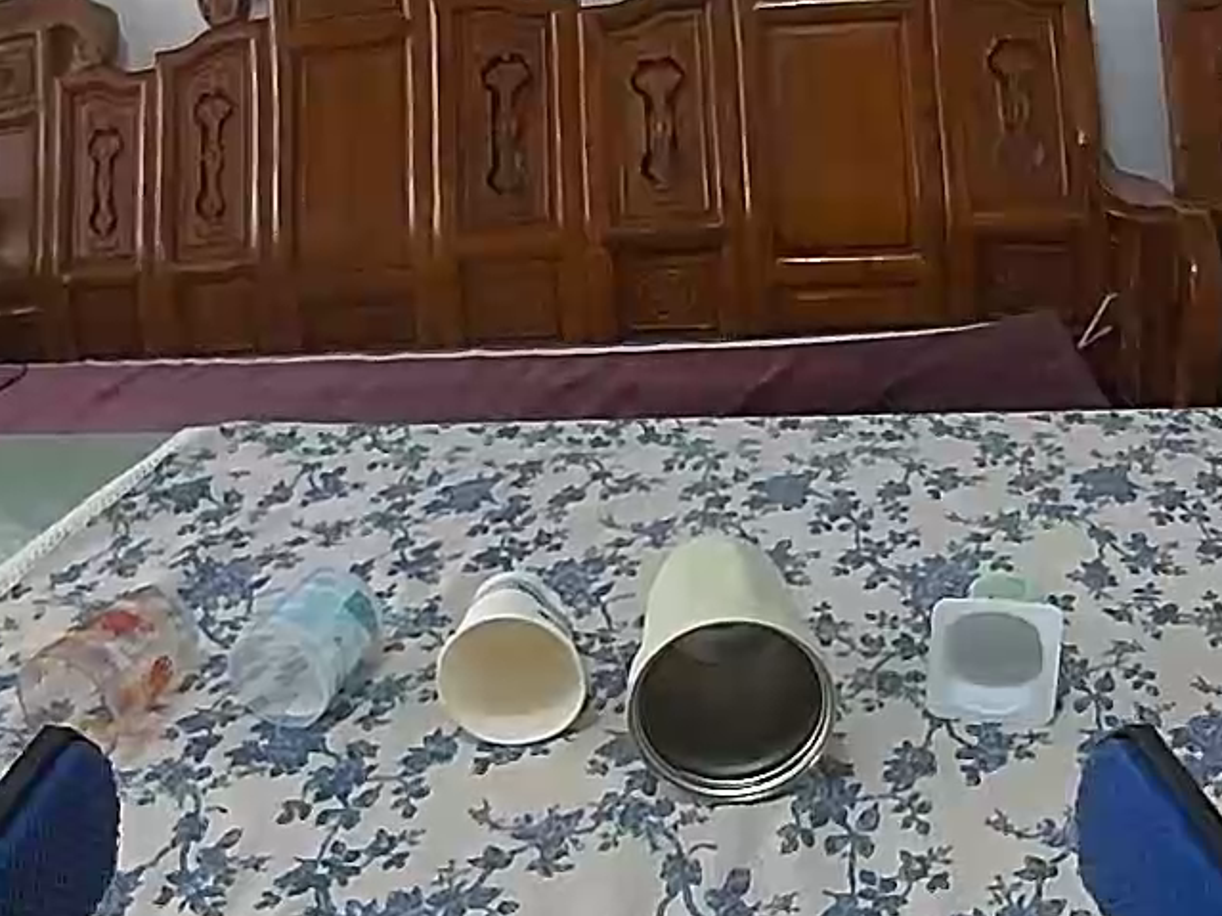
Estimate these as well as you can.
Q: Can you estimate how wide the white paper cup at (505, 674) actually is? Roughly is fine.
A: approximately 7 cm
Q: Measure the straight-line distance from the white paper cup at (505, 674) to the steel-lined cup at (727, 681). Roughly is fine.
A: approximately 11 cm
